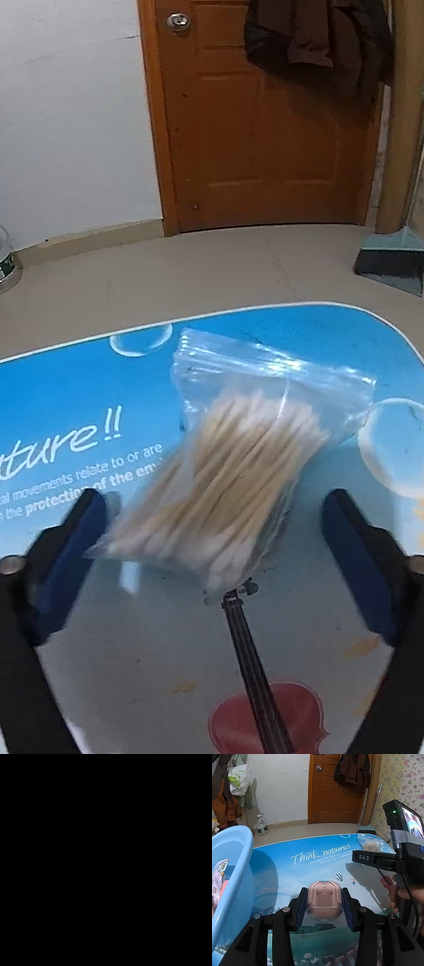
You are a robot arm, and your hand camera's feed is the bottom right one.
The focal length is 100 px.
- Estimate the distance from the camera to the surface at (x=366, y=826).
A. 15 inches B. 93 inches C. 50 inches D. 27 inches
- C.
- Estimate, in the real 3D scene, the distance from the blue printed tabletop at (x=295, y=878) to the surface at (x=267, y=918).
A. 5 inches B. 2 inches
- A.
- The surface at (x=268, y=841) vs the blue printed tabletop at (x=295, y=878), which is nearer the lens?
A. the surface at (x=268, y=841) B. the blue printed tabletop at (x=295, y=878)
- B.
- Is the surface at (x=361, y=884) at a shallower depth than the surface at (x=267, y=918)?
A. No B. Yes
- A.
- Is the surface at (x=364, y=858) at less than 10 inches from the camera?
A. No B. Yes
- B.
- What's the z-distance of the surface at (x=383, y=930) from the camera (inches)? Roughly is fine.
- 2 inches
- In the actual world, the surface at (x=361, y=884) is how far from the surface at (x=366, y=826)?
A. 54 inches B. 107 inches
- A.
